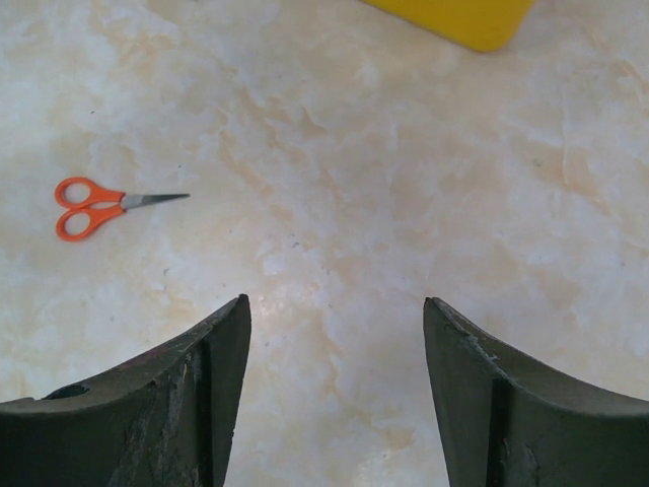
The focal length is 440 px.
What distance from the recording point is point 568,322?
0.895 feet

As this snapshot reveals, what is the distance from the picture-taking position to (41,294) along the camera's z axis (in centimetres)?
30.0

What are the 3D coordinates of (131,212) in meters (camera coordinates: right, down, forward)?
(-0.132, -0.021, 0.306)

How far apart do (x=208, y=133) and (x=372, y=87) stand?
4.74 inches

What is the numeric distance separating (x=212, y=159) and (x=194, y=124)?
0.099 ft

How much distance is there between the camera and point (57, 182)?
314 mm

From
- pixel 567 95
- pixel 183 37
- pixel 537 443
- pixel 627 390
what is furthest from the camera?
pixel 183 37

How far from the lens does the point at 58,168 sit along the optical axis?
31.6 centimetres

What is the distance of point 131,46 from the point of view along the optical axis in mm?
329

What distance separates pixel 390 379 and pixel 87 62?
0.312 m

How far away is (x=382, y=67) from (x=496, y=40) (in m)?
0.079

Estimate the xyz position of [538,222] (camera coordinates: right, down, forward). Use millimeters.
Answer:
(144, -14, 285)

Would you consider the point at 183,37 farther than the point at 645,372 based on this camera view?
Yes

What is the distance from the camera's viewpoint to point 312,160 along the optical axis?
30.4 cm

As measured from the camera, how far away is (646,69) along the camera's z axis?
0.299 meters

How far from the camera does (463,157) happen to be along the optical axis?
297 millimetres

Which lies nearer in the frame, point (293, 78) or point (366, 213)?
point (366, 213)

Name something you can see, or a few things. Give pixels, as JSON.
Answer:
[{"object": "kit", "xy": [455, 15]}]
